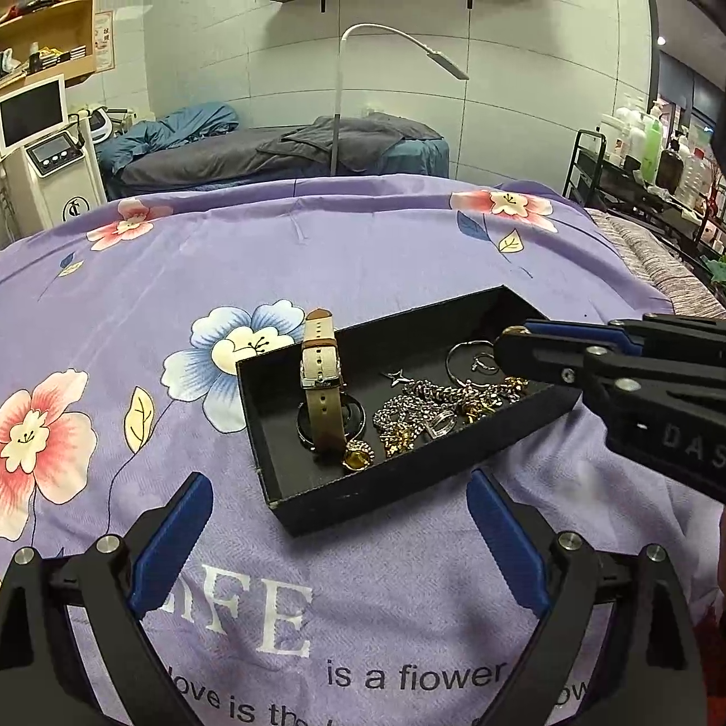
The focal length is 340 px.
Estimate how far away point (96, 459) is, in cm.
18.2
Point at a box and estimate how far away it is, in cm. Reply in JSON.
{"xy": [311, 495], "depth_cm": 13.2}
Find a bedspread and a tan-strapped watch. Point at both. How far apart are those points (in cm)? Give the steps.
Bedspread: pixel (87, 384), depth ≈ 23.1 cm
Tan-strapped watch: pixel (320, 364), depth ≈ 16.3 cm
Gap across the image ≈ 20.3 cm
Depth gap = 23.1 - 16.3 = 6.8 cm
Total distance = √(gap across the image² + depth gap²) = √(20.3² + 6.8²) = 21.4 cm
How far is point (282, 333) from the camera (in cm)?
27.0
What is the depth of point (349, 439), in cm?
18.8
